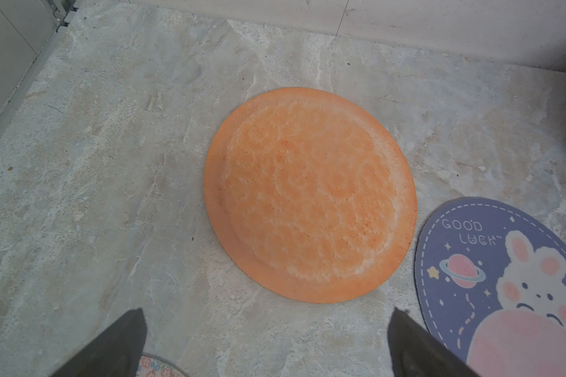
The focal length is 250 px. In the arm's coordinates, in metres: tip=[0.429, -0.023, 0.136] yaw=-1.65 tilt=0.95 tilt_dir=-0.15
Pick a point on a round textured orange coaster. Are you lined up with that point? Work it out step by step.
Round textured orange coaster: pixel (310, 189)
Going straight down, the gripper lands at: (255, 310)
Gap right in the image: about 0.051 m
Gap up in the image: about 0.097 m
Image right, in the arm's axes = (cos(yaw), sin(yaw)) = (cos(-1.65), sin(-1.65)) = (-0.079, -0.997)
Image up, in the arm's axes = (-sin(yaw), cos(yaw)) = (0.997, -0.079)
Move = gap right * image right + gap up * image up = 0.051 * (-0.079, -0.997) + 0.097 * (0.997, -0.079) = (0.093, -0.059) m
Target = tip + move = (0.429, -0.023) + (0.093, -0.059) = (0.522, -0.082) m
Distance to move = sqrt(0.093^2 + (-0.059)^2) = 0.110 m
Lined up (within 0.02 m)? 0.110 >= 0.02, so no
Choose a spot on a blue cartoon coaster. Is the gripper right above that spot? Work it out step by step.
Blue cartoon coaster: pixel (515, 309)
Going straight down, the gripper lands at: (255, 310)
Gap right in the image: about 0.228 m
Gap up in the image: about -0.001 m
Image right, in the arm's axes = (cos(yaw), sin(yaw)) = (cos(-1.65), sin(-1.65)) = (-0.079, -0.997)
Image up, in the arm's axes = (-sin(yaw), cos(yaw)) = (0.997, -0.079)
Move = gap right * image right + gap up * image up = 0.228 * (-0.079, -0.997) + (-0.001) * (0.997, -0.079) = (-0.019, -0.227) m
Target = tip + move = (0.429, -0.023) + (-0.019, -0.227) = (0.410, -0.250) m
Distance to move = sqrt((-0.019)^2 + (-0.227)^2) = 0.228 m
Lined up (within 0.02 m)? 0.228 >= 0.02, so no
